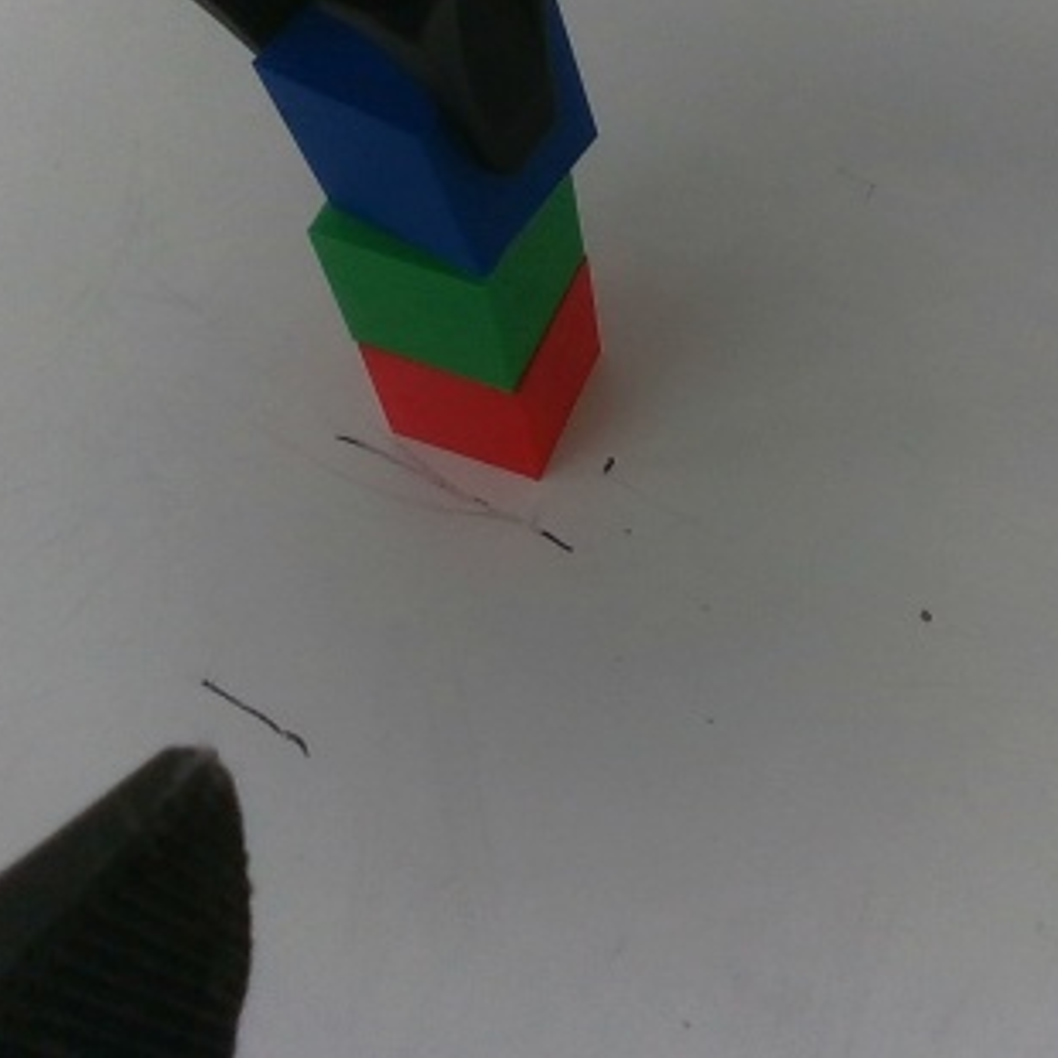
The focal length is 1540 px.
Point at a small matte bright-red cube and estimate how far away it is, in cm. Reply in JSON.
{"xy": [462, 414], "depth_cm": 44.3}
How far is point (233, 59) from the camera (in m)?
0.57
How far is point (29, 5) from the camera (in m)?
0.59
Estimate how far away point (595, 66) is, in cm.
55.7
